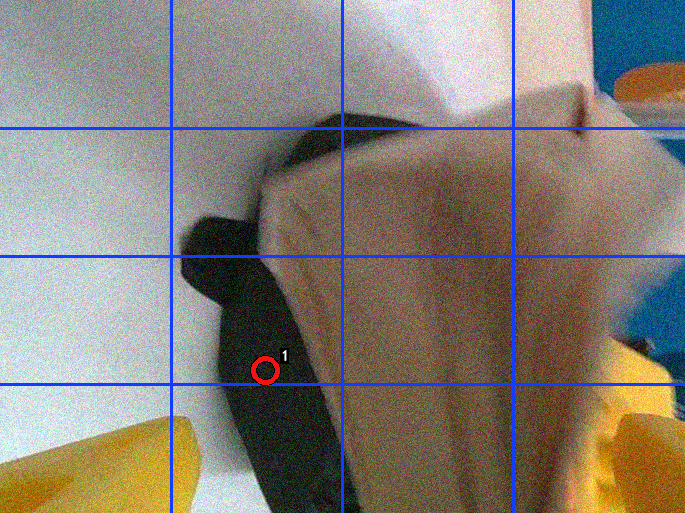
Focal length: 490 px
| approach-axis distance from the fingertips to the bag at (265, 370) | 15 centimeters |
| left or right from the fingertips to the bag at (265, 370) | left |
